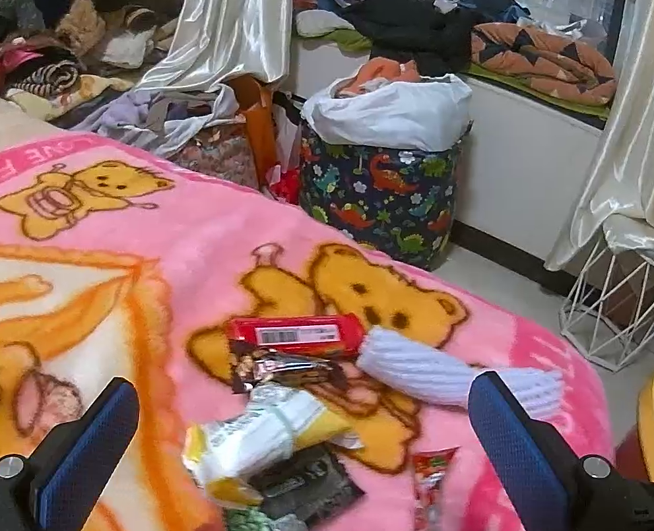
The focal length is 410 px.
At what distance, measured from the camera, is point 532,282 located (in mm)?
1450

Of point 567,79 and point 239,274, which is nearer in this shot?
point 239,274

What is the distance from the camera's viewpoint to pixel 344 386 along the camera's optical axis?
267mm

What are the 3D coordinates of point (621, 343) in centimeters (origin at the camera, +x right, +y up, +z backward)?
(106.5, -27.3, -115.7)

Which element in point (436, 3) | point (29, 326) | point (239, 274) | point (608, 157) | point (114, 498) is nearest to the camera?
point (114, 498)

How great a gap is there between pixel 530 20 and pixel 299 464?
5.294ft

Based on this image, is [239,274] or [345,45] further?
[345,45]

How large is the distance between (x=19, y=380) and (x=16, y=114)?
898 mm

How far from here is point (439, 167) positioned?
3.570 ft

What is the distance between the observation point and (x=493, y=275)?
4.726 ft

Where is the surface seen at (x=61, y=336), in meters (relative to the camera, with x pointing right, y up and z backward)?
(-0.184, -0.049, -0.237)

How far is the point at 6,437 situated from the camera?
156mm

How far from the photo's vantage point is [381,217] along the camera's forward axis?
3.884 ft

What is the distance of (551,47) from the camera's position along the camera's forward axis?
111.2 cm

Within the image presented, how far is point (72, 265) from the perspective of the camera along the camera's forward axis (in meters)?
0.31

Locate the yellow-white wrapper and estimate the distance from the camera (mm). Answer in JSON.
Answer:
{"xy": [258, 440], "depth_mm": 158}

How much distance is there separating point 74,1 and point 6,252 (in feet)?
4.36

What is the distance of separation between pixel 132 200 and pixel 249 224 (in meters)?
0.15
